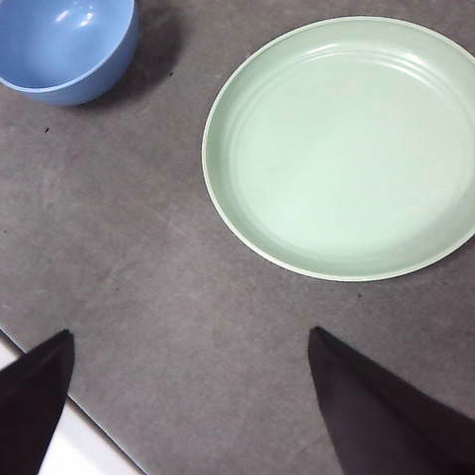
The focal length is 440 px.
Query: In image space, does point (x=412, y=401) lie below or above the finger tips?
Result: below
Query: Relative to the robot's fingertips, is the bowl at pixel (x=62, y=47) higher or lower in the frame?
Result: higher
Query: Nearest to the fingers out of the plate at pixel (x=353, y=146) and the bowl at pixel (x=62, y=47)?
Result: the plate
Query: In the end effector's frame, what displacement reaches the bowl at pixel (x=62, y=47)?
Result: left by 12.1 cm / up by 8.6 cm / forward by 35.7 cm
